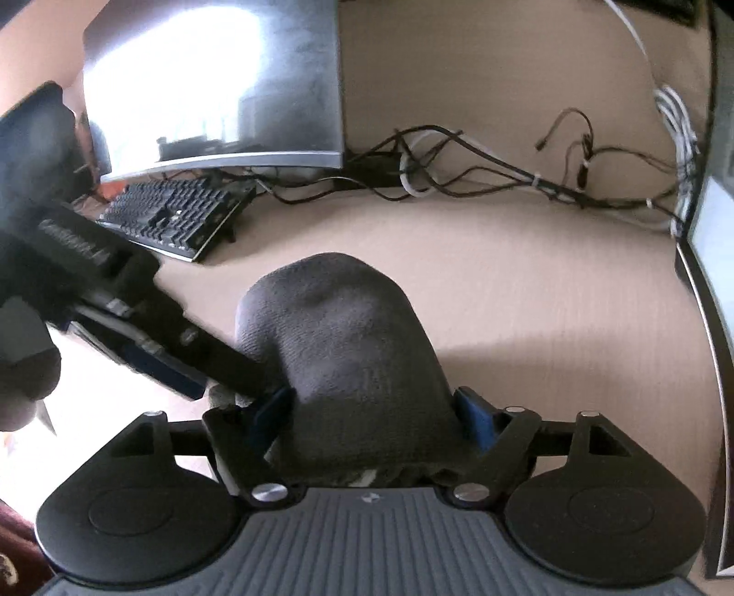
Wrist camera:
Work out how far the keyboard located at (170, 216) is from the grey sock located at (340, 349). Give it in metres. Round it.
Answer: 0.39 meters.
Estimate how far from the lens the grey sock located at (340, 349) is. Give it in metres. Round it.
Answer: 0.12 meters.
Determine the distance from point (241, 465) to the monitor located at (216, 83). Give it in metres. Round it.
Answer: 0.38 meters.
Work out how far the monitor located at (216, 83) is from the camera's viewpoint. Give it in metres. Round it.
Answer: 0.28 meters.
quick q: point (205, 444) under 0.04 meters from the cam? (Y/N)
Answer: N.
Would you say the keyboard located at (170, 216) lies more than 0.9 meters from where the camera is? (Y/N)
Answer: N.
Depth of point (461, 420) from the viewer (metres)? Round it.
Answer: 0.12 meters.
